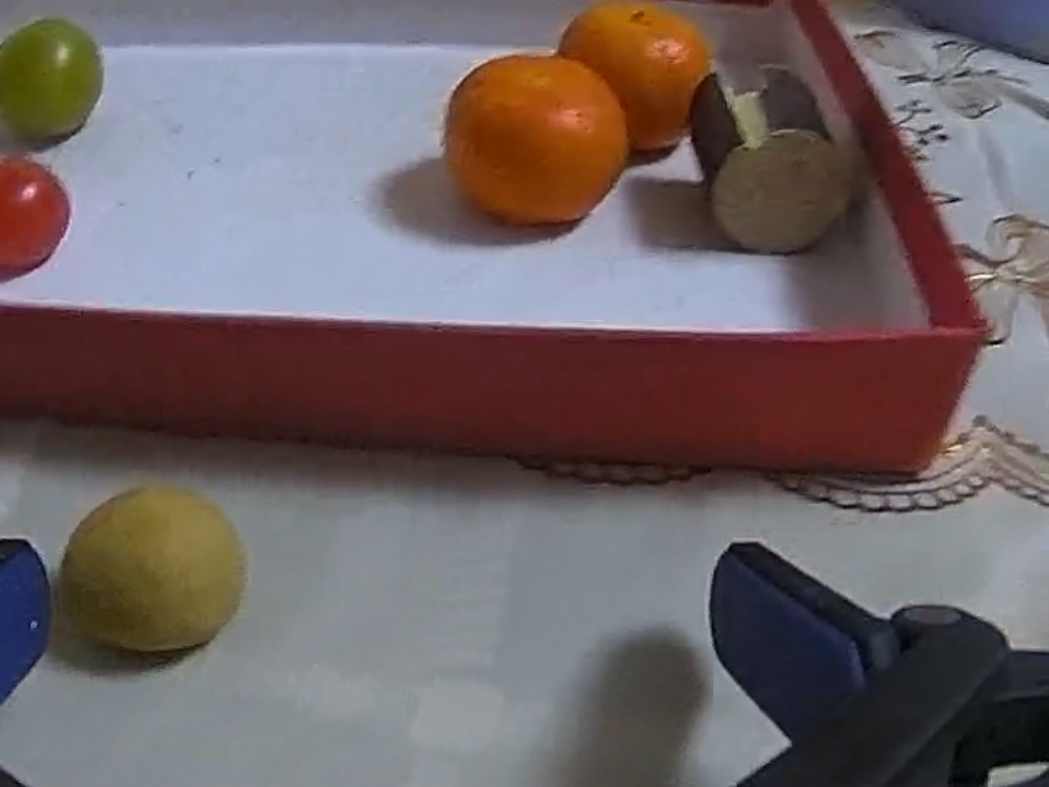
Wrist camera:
Would swinging the camera left bring the yellow-green fruit at x=155, y=571 closer to the middle of the image?

yes

Which side of the frame should the arm head for if it wants to touch the red-rimmed white tray at x=276, y=262: right or left?

left

If the picture stays fixed, which way must the frame move to put the yellow-green fruit at x=155, y=571 in the centre, right or left?

left

A time-of-flight sensor at the camera times light round trips. Which gives the longer round trip: the yellow-green fruit at x=155, y=571 or the orange at x=536, y=136?

the orange

